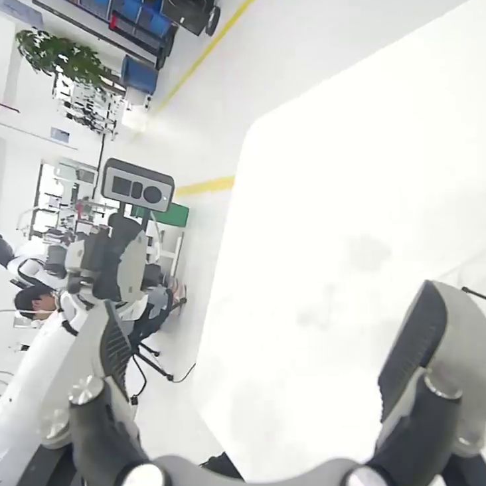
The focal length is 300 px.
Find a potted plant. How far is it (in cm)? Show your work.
Pixel: (50, 54)
Opposite edges: (55, 75), (66, 38)
Apparent size = √((66 - 55)² + (75 - 38)²) = 39 px
Real size ≈ 55.1 cm
Depth = focal length × real size / apparent size = 300 × 55.1 / 39 = 423.8 cm
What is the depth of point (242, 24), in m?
2.50
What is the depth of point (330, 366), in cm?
33.4
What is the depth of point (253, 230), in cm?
52.2
